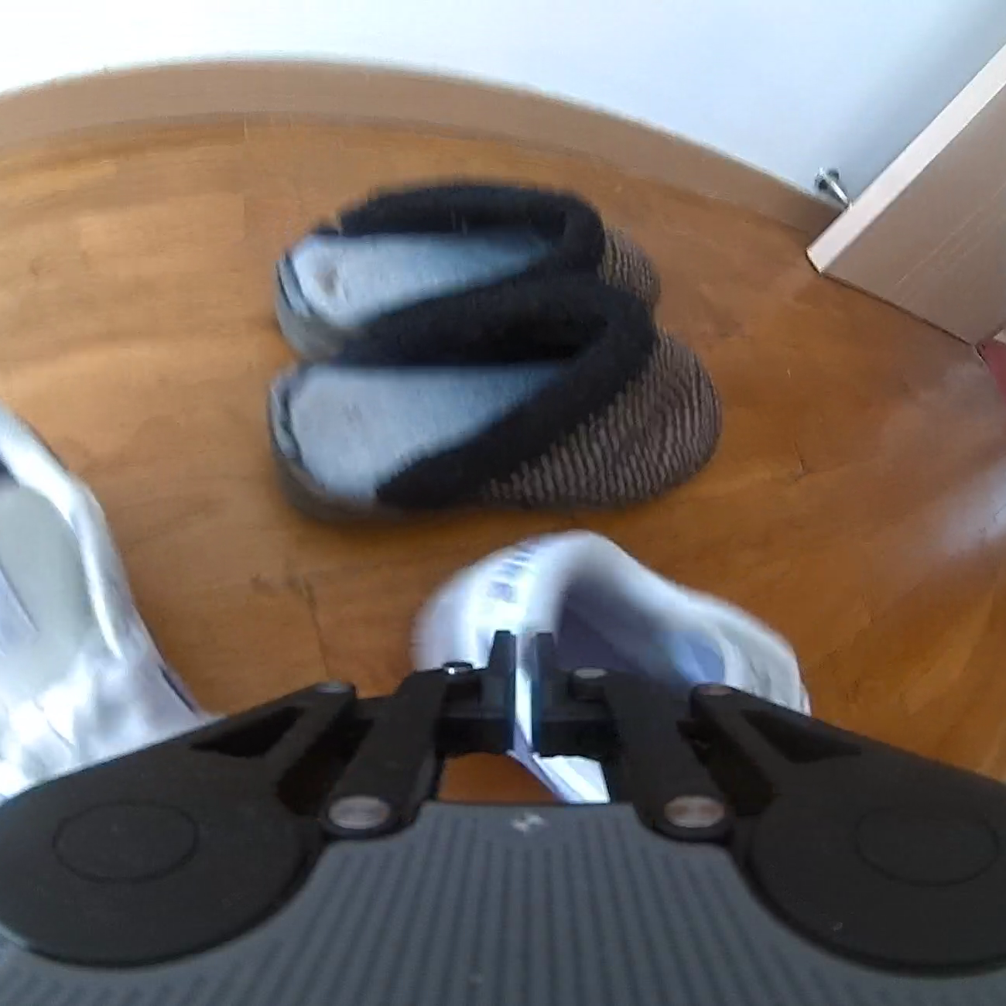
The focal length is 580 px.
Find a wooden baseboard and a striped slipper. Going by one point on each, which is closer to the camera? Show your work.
Wooden baseboard: at (168, 92), depth ≈ 26.1 cm
Striped slipper: at (546, 392), depth ≈ 23.1 cm
Depths: 23.1 < 26.1
Closer: striped slipper
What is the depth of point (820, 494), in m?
0.42
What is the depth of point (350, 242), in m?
0.27
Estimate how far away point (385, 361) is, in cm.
24.2
